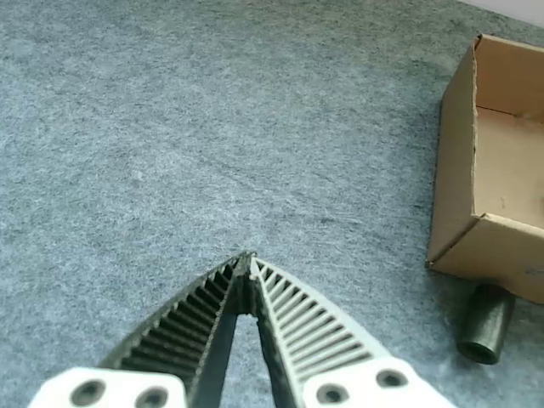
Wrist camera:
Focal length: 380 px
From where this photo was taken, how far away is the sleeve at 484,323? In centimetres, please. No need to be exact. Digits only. 18
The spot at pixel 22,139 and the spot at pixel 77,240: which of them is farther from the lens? spot at pixel 22,139
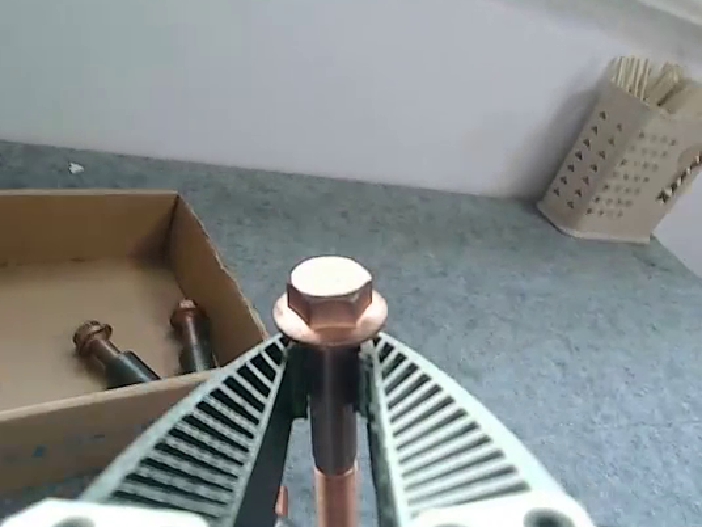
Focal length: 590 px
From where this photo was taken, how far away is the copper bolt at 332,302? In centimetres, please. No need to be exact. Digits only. 11
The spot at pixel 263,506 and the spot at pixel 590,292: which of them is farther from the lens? spot at pixel 590,292
